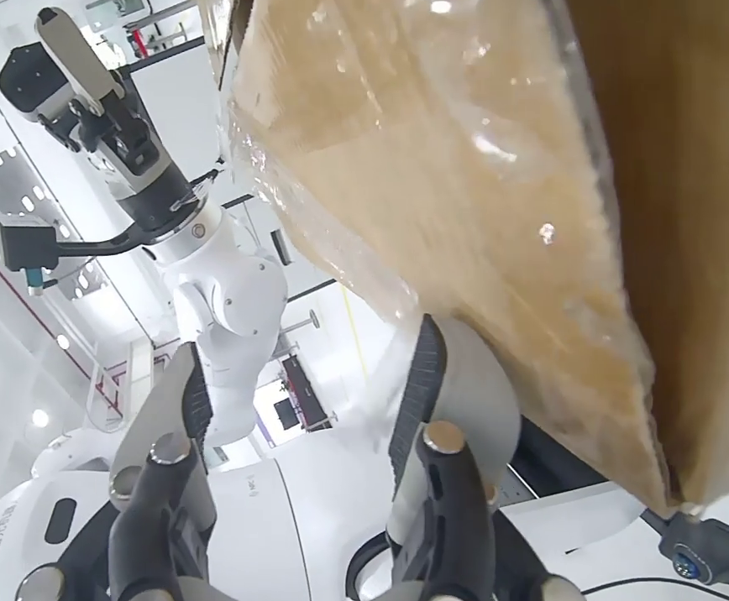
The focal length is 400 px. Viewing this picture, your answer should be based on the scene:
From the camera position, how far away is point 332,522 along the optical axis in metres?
0.45

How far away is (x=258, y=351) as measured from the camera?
17.93 inches

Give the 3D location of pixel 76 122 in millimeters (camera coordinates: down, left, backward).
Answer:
(-139, 224, -294)

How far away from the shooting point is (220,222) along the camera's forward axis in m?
0.35

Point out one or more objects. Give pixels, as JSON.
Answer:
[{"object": "taped box", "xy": [447, 127]}]

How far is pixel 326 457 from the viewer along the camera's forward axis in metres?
0.51

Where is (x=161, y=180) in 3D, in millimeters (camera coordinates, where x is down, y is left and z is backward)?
(-88, 154, -298)

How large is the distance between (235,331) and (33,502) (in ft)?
1.01

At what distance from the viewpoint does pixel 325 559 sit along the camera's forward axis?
1.408 feet

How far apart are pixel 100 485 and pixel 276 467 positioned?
0.735ft

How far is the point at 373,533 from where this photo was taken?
442 millimetres

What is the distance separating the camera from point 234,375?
466mm

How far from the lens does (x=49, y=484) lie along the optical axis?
1.416ft

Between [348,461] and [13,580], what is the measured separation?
1.214ft

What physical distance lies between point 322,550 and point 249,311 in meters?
0.28
